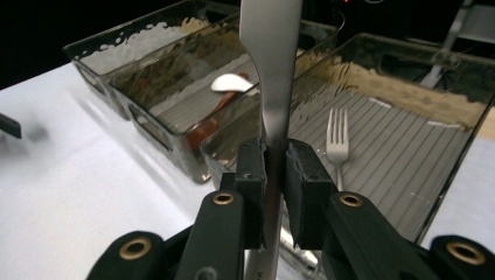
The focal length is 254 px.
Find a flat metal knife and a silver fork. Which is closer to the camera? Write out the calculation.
Flat metal knife: pixel (271, 64), depth: about 8.8 cm
Silver fork: pixel (337, 137), depth: about 29.5 cm
Depths: 8.8 < 29.5
Answer: flat metal knife
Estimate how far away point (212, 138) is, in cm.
20.8
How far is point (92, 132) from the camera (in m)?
0.361
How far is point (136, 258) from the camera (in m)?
0.053
